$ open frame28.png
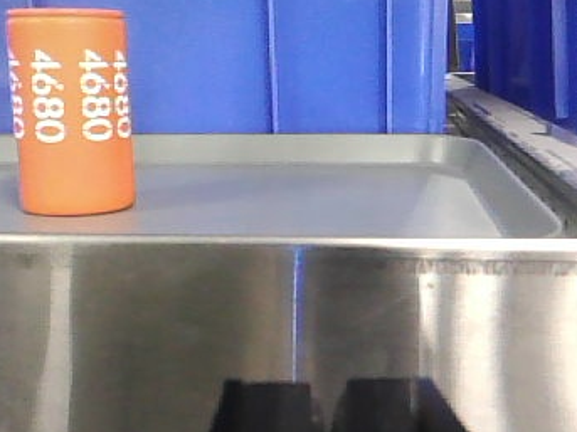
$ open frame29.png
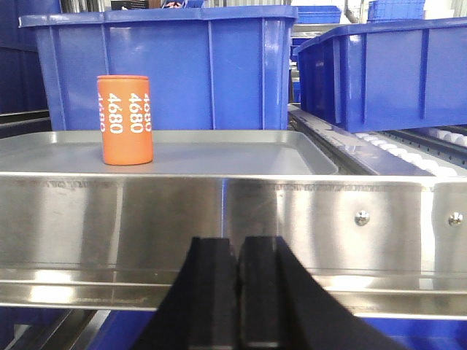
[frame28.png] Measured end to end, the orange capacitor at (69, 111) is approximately 8.2 cm.
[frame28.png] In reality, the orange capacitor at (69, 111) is 4.5 cm wide.
